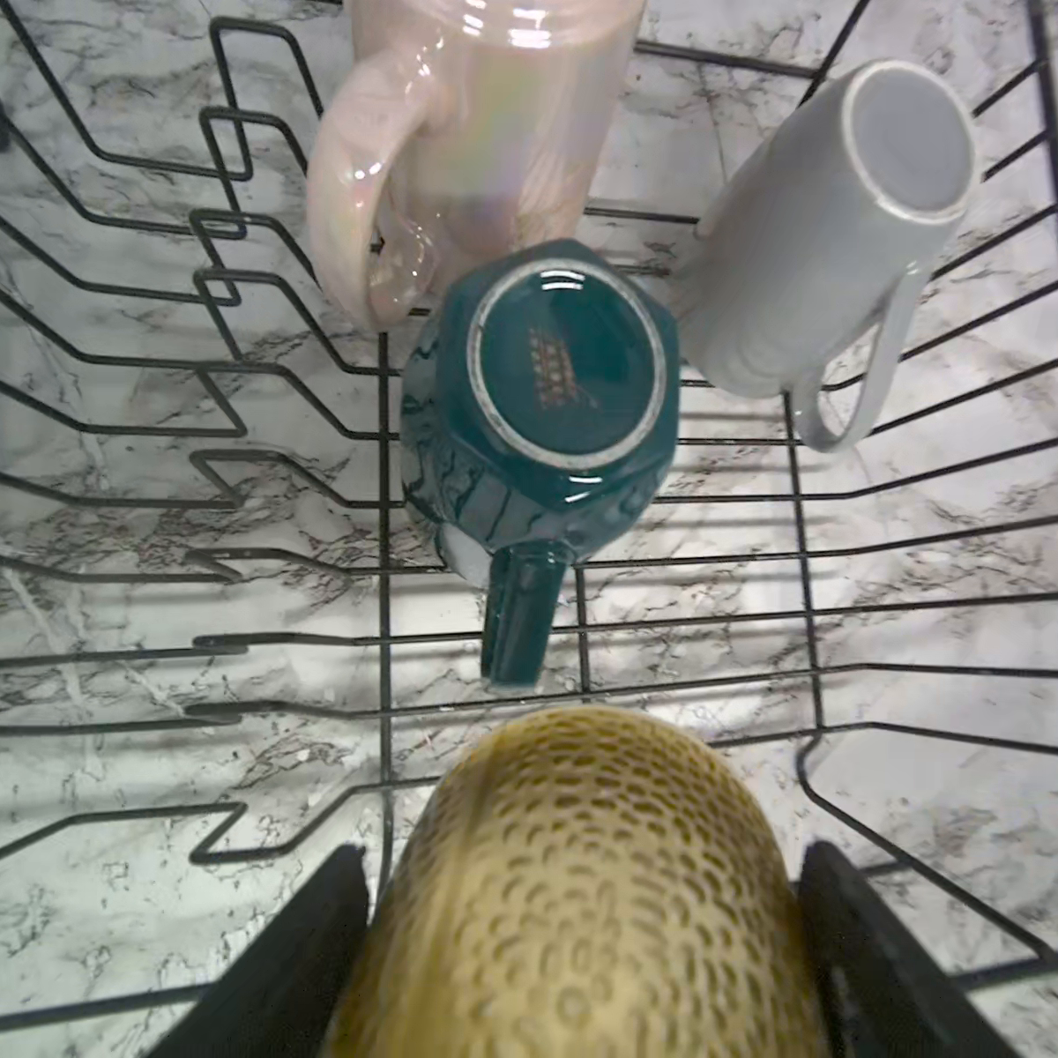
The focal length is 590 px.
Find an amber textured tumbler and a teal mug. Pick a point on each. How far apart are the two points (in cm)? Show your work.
Amber textured tumbler: pixel (586, 923), depth ≈ 6.7 cm
Teal mug: pixel (540, 376), depth ≈ 13.4 cm
Gap in the image plane ≈ 7.6 cm
Depth gap = 13.4 − 6.7 = 6.7 cm
Total distance = √(gap in the image plane² + depth gap²) = √(7.6² + 6.7²) = 10.1 cm
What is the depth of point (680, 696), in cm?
27.7
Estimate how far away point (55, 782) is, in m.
0.220
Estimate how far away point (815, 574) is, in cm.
30.1
